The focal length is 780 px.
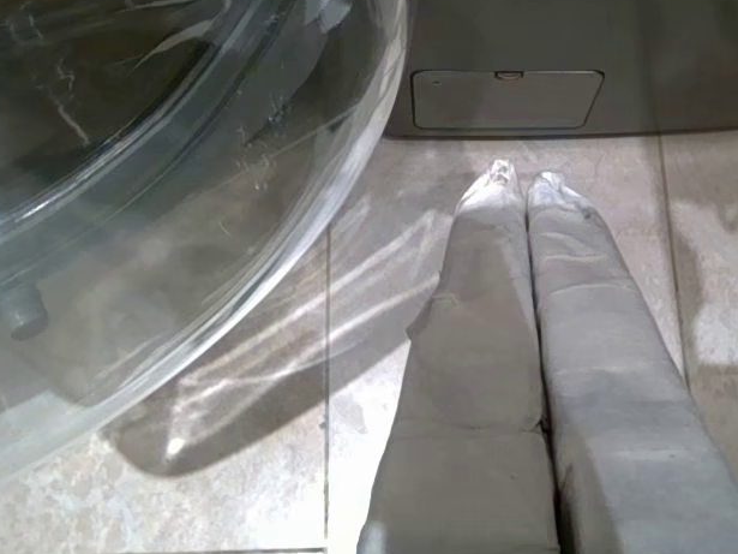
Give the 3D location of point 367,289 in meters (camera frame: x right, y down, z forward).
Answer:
(0.000, 0.010, 0.752)

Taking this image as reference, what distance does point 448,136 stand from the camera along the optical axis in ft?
2.508

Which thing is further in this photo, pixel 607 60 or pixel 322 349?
pixel 322 349

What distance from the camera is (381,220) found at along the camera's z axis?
2.520 feet

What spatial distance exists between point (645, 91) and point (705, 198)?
5.78 inches

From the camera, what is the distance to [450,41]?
59.5cm

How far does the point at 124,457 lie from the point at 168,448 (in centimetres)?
4.0

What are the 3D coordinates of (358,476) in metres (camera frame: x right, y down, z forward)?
(-0.009, 0.176, 0.710)

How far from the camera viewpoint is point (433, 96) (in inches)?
26.95

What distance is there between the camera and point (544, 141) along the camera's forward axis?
0.773 m

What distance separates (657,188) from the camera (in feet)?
2.472

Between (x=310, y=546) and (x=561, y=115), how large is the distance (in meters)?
0.448

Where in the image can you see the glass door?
(43,51)

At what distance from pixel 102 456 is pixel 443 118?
0.434 m

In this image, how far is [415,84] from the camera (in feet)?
2.178

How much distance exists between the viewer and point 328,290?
75.5cm
